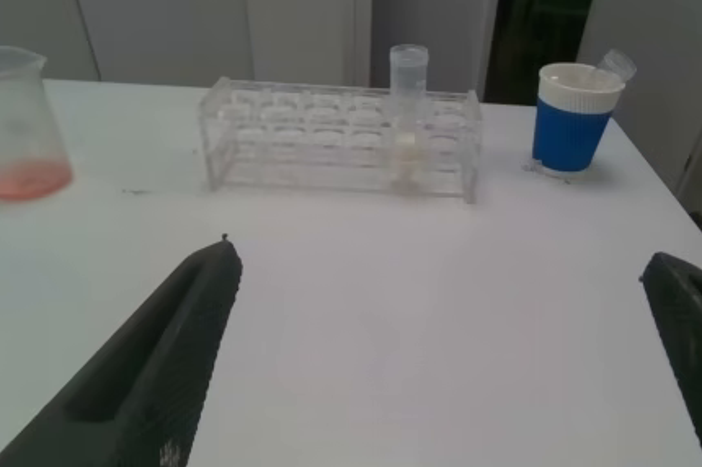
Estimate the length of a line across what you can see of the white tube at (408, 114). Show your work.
Actual size ~ 12.4 cm
Edge pixels: (407, 193), (409, 44)
Size in pixels = sqrt((409 - 407)**2 + (193 - 44)**2) = 149 px
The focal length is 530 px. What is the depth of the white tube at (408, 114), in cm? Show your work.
Distance = focal length * actual size / size in pixels = 530 * 12.4 / 149 = 44.1 cm
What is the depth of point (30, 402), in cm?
29.5
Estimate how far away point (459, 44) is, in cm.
116.3
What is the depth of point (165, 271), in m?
0.380
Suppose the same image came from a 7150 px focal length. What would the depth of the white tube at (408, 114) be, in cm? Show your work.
Distance = focal length * actual size / size in pixels = 7150 * 12.4 / 149 = 595.0 cm
